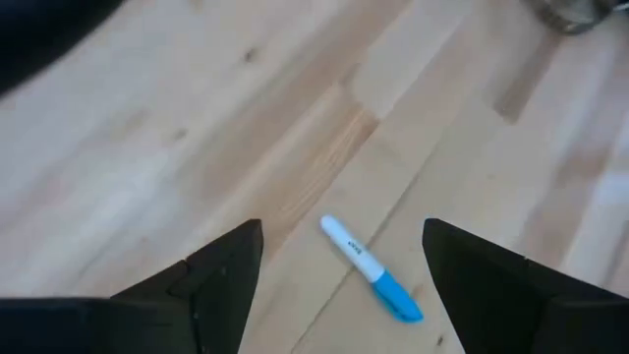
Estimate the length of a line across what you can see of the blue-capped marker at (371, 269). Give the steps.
Actual size ≈ 8.7 cm
Edges: (324, 216), (416, 321)
Apparent size = √((416 - 324)² + (321 - 216)²) = 140 px
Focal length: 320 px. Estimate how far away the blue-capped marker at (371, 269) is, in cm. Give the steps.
Distance = focal length · actual size / apparent size = 320 · 8.7 / 140 = 19.9 cm
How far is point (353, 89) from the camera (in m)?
0.237
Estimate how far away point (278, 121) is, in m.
0.218
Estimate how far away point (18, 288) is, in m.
0.165
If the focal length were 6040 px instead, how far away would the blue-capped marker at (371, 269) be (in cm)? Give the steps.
Distance = focal length · actual size / apparent size = 6040 · 8.7 / 140 = 375.3 cm
